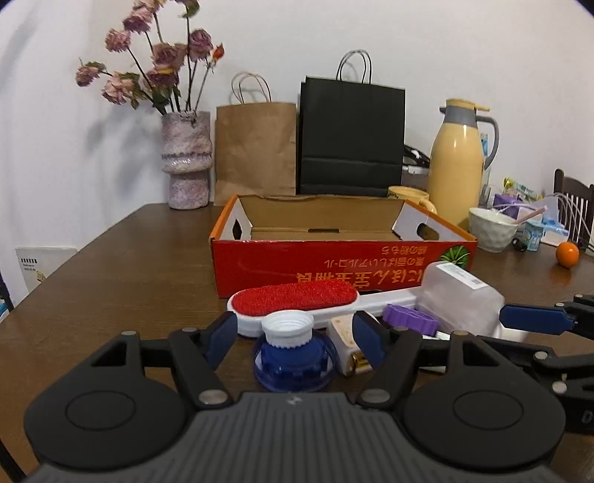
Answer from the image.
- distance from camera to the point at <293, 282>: 29.7 cm
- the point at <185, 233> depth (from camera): 48.7 cm
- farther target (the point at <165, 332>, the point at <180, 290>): The point at <180, 290>
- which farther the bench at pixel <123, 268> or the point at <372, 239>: The point at <372, 239>
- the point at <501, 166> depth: 75.3 cm
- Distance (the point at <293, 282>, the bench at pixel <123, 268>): 26.0 cm
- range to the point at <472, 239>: 31.3 cm
